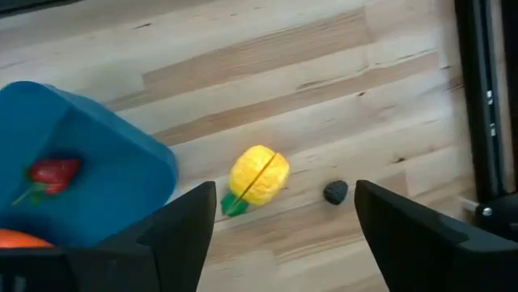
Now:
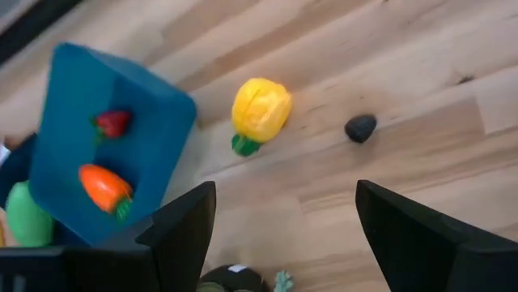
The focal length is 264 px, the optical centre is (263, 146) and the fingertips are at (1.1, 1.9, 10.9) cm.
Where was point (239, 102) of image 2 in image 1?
[245, 169]
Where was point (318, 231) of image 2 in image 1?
[290, 278]
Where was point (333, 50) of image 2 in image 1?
[317, 126]
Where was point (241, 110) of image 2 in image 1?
[249, 178]
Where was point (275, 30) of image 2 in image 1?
[271, 100]
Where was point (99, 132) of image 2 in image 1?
[38, 186]
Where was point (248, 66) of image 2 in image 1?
[240, 128]
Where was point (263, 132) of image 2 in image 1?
[266, 199]
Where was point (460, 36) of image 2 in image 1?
[401, 130]
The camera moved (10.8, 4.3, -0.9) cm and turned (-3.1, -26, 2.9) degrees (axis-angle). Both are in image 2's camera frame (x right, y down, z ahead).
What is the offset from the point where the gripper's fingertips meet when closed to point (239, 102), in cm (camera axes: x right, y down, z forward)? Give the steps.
Same point in image 1: (245, 169)
Lens distortion: small
With the camera's turn undone = (245, 169) rotated by (3.1, 26, -2.9) degrees = (371, 153)
Parallax in x = 371 - 239 = 132 px
Pixels from centre = 371 - 263 = 108 px
Depth = (focal length * move right - pixels from centre * move ahead) / parallax = (264 * 10.8 - 108 * (-0.9)) / 132 = (2851.2 - (-97.2)) / 132 = 2948.4 / 132 = 22.3 cm
Right of the camera = (x - centre x) * depth / focal length = (239 - 263) * 22.3 / 264 = -2.0 cm
Down from the camera = (y - centre y) * depth / focal length = (102 - 146) * 22.3 / 264 = -3.7 cm
Offset = (right, down, depth) - fingertips = (-2.0, -3.7, 22.3) - (1.1, 1.9, 10.9) = (-3.1, -5.6, 11.4) cm
Between the fingers? no
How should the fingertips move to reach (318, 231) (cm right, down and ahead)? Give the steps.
Same point in image 1: (290, 278)
Lens distortion: small
With the camera's turn undone = (290, 278) rotated by (3.1, 26, -2.9) degrees = (432, 276)
Parallax in x = 432 - 318 = 114 px
Pixels from centre = 432 - 263 = 169 px
Depth = (focal length * move right - pixels from centre * move ahead) / parallax = (264 * 10.8 - 169 * (-0.9)) / 114 = (2851.2 - (-152.1)) / 114 = 3003.3 / 114 = 26.3 cm
Right of the camera = (x - centre x) * depth / focal length = (318 - 263) * 26.3 / 264 = 5.5 cm
Down from the camera = (y - centre y) * depth / focal length = (231 - 146) * 26.3 / 264 = 8.5 cm
Offset = (right, down, depth) - fingertips = (5.5, 8.5, 26.3) - (1.1, 1.9, 10.9) = (4.4, 6.6, 15.4) cm
Between the fingers? no
